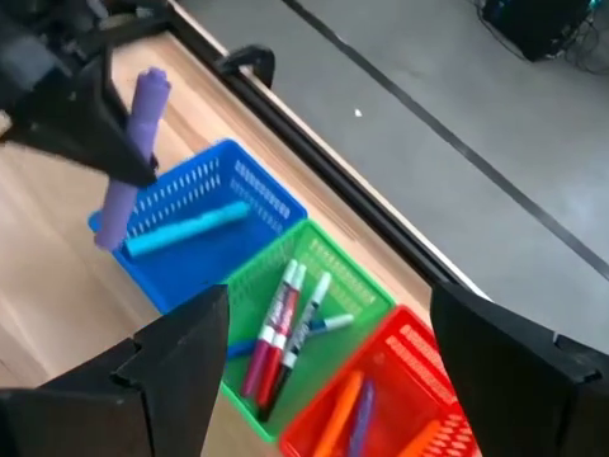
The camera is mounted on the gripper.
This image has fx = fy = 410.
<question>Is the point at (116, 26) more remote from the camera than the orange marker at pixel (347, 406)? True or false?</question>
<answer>true</answer>
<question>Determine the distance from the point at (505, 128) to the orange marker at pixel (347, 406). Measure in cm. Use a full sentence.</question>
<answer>The 3D distance between the point at (505, 128) and the orange marker at pixel (347, 406) comes to 199 cm.</answer>
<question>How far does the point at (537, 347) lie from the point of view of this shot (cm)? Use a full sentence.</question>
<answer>The distance between the lens and the point at (537, 347) is 7 cm.</answer>
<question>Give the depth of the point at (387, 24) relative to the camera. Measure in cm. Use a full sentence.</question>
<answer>Relative to the camera, the point at (387, 24) sits at a depth of 222 cm.</answer>
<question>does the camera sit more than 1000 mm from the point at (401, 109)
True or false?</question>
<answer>true</answer>
